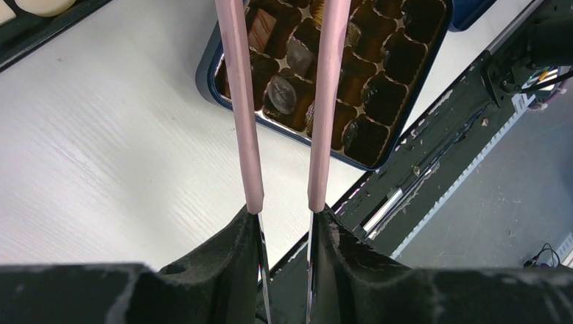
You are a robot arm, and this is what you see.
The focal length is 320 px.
The point at (227, 196) is how far from the camera?
Answer:
308 millimetres
Between the point at (388, 210) and the point at (140, 224), what's closest to the camera?
Answer:
The point at (140, 224)
Would the point at (269, 322) be more than 180 millimetres from the camera in this shot? Yes or no?
Answer:
Yes
From where the camera stands, is the point at (426, 178) or the point at (177, 175) closer?
Answer:
The point at (177, 175)
